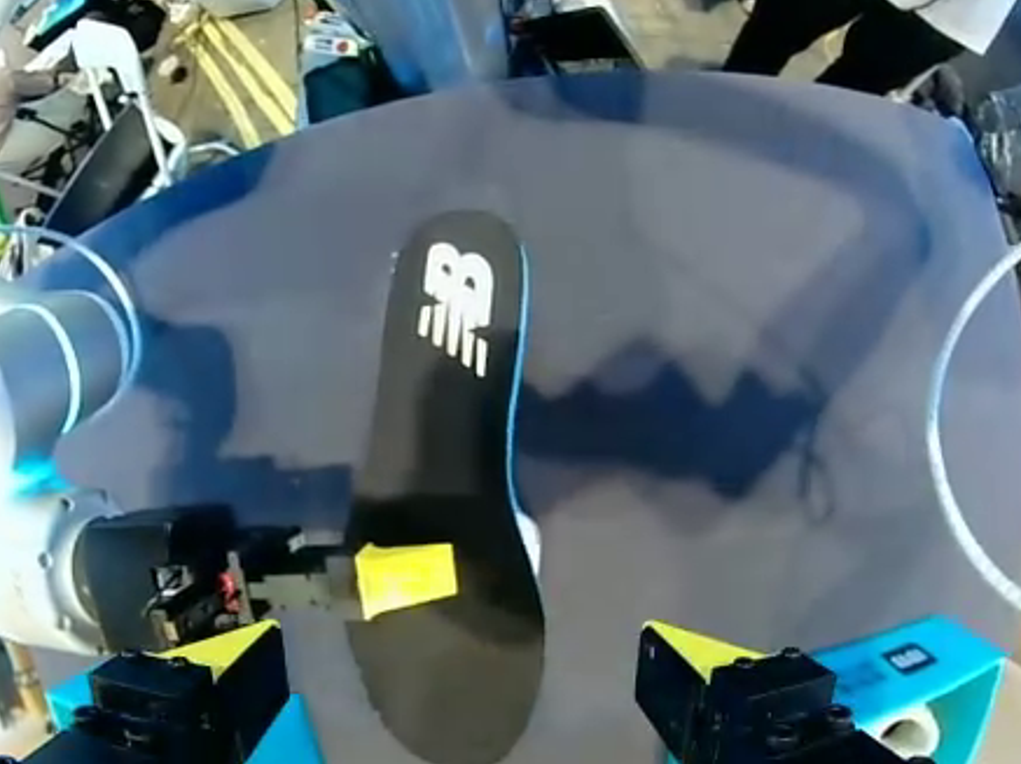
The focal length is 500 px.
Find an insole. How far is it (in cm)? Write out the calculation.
Pixel: (454, 664)
Endpoints: (356, 490), (510, 490)
Apparent span = 510 - 356 = 154 px
Actual span ~ 6.5 cm
Distance from the camera = focal length * actual span / apparent span = 500 * 6.5 / 154 = 21.1 cm
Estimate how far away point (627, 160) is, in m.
0.408
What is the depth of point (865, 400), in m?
0.377
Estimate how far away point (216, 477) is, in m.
0.500
